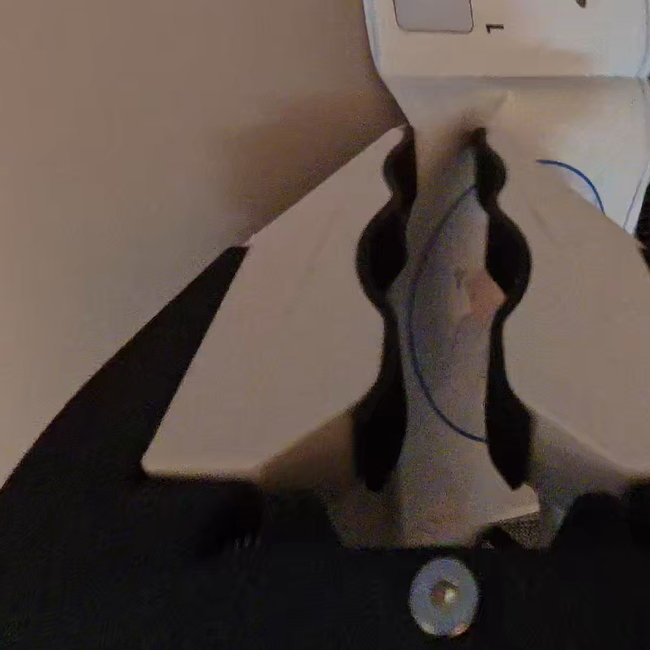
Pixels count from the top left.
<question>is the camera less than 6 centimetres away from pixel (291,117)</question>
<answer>No</answer>
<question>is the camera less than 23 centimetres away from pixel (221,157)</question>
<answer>Yes</answer>
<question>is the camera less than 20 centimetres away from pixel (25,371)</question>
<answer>Yes</answer>
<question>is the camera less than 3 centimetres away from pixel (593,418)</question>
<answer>No</answer>
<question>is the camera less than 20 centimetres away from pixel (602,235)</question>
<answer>Yes</answer>
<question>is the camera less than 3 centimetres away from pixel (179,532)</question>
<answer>No</answer>
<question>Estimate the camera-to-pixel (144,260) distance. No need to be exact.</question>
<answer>Approximately 14 centimetres</answer>
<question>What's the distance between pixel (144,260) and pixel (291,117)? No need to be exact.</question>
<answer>Approximately 4 centimetres</answer>
